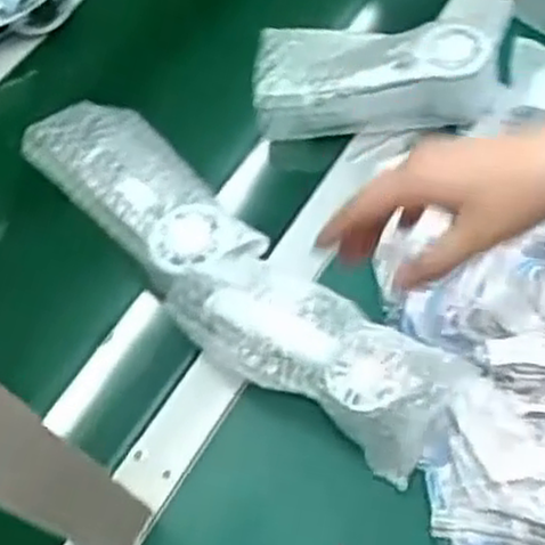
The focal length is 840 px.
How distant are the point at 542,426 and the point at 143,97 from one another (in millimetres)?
988

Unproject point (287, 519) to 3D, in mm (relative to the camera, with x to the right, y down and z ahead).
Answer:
(12, 157, 571)

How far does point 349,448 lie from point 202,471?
0.325 feet

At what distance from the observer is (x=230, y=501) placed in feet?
1.898

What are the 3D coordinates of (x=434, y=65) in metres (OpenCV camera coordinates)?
(0.127, -0.162, 0.635)

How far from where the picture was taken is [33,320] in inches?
47.51

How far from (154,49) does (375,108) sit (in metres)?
0.721

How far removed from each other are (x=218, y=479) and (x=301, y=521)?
61 millimetres

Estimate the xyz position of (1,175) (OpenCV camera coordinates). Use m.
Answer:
(-0.286, -0.107, 0.919)

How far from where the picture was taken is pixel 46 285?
118.5 centimetres

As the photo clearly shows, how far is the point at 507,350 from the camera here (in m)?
0.564

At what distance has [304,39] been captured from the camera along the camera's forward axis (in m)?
0.679

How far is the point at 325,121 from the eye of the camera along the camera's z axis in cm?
68.0

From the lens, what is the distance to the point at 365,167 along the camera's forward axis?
2.165ft

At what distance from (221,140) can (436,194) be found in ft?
3.744

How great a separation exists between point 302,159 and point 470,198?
0.353 meters

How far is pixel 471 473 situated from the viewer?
539mm

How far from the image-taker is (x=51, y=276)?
3.867ft
